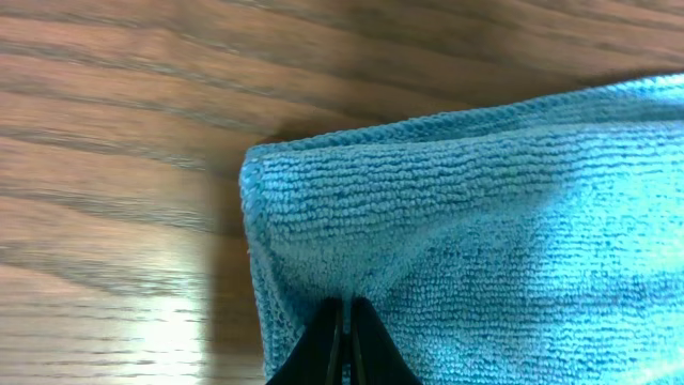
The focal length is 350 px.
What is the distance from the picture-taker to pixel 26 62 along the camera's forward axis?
0.085 m

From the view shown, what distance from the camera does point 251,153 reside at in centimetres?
9.1

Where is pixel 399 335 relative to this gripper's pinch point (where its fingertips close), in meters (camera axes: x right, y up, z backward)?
(0.016, -0.006, -0.001)

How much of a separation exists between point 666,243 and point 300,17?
121 millimetres

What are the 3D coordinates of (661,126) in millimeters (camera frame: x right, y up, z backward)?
(88, 19, -96)

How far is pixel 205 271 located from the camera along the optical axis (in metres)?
0.093

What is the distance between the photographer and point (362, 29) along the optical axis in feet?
0.308

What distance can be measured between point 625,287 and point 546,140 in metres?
0.051

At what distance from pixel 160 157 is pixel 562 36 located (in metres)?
0.119

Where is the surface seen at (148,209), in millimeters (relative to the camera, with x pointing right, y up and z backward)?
(-52, -4, -91)

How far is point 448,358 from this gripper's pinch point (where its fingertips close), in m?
0.033

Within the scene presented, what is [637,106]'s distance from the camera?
0.102 metres

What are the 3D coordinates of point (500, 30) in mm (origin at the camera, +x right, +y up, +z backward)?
(45, 47, -99)

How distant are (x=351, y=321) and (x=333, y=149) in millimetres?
44

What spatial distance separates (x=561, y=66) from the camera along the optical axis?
4.01 inches

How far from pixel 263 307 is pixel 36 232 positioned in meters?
0.061

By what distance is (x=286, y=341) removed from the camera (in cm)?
9.3

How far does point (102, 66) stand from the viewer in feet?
0.284

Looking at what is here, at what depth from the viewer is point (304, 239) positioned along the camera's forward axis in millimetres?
88

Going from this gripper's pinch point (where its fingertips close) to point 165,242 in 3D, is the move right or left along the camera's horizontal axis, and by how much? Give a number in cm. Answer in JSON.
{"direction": "left", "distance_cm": 4.7}

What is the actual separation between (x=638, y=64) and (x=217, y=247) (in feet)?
0.445
